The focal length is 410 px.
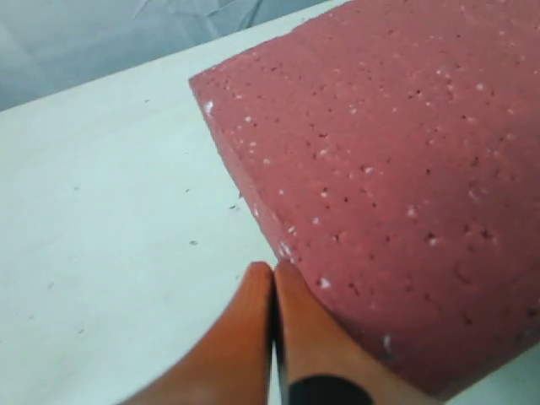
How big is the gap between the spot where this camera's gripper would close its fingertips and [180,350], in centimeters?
13.6

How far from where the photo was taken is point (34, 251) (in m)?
0.263

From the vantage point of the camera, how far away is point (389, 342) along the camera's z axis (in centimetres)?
9.0

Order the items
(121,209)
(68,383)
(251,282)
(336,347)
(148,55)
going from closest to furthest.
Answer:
1. (336,347)
2. (251,282)
3. (68,383)
4. (121,209)
5. (148,55)

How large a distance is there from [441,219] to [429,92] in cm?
4.1

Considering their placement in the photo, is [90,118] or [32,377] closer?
[32,377]

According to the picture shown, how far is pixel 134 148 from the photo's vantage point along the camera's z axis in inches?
11.71

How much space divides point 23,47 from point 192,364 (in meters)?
0.367

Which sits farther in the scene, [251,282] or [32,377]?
[32,377]

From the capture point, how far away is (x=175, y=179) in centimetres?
28.3

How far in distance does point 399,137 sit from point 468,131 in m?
0.018

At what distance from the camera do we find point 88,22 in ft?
1.155

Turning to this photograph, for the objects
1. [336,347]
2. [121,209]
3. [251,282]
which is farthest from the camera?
[121,209]

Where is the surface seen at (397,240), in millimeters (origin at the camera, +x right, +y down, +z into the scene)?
(31, 14, 101)

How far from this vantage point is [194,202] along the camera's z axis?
0.900 ft

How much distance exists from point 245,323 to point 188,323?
6.61 inches

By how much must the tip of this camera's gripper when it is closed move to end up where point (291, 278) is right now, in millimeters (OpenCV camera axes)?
(4, -8, -18)

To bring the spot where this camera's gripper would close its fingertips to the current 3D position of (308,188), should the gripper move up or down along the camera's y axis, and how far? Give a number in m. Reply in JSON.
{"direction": "up", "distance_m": 0.031}

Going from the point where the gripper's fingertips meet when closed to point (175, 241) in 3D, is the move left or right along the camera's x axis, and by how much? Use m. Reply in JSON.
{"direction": "left", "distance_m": 0.060}

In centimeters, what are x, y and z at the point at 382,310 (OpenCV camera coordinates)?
(2.6, 2.8, 9.3)

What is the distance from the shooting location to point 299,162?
0.380 feet

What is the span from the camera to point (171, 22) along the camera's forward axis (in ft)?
1.256

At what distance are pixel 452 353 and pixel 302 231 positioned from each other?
0.042 metres

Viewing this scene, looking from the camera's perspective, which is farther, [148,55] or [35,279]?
[148,55]

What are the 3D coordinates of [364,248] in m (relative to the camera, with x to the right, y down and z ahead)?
(0.023, 0.016, 0.101)

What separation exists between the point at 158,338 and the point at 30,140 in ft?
0.580

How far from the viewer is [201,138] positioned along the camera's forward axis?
29.9cm
